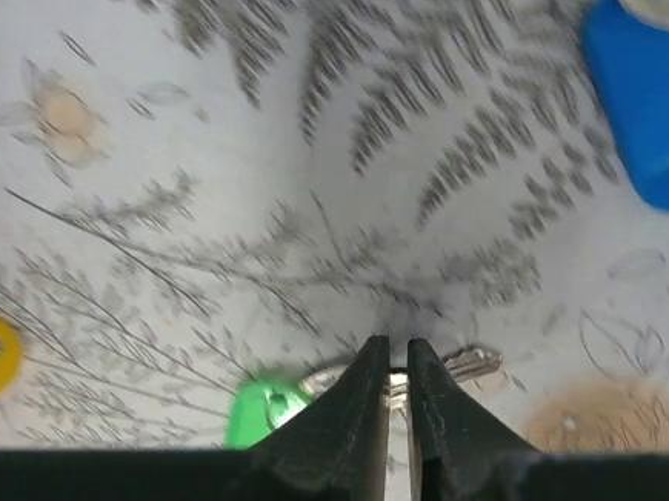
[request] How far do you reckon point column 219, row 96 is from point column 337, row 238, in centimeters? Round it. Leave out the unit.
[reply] 4
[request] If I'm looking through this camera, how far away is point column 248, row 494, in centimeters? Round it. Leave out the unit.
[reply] 3
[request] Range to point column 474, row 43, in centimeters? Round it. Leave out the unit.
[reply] 11
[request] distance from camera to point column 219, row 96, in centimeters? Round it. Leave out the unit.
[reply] 13
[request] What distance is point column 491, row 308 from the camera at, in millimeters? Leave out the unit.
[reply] 141
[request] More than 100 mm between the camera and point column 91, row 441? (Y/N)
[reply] Y
